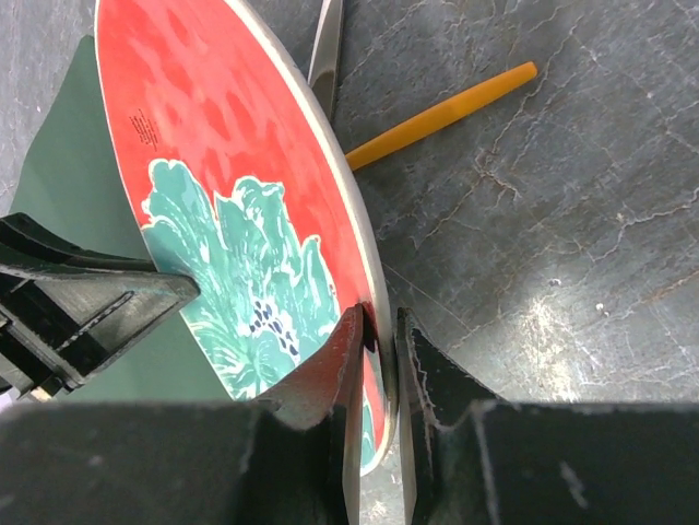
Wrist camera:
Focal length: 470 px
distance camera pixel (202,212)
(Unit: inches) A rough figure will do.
10
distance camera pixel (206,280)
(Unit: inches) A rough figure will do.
11
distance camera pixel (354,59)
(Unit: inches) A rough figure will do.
8
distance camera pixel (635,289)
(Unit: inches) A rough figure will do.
6
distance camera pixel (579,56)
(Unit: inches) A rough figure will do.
5
